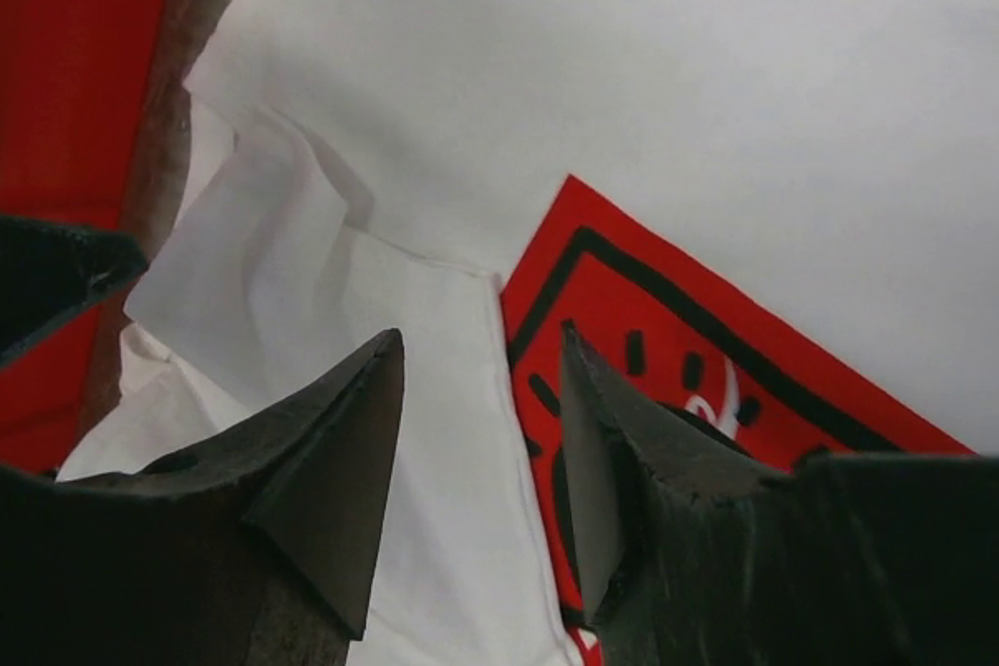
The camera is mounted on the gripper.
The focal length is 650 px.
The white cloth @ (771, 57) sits 0.104 m from the gripper's fingertips.
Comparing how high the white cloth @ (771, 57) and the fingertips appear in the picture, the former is higher.
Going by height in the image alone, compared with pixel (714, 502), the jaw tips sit higher.
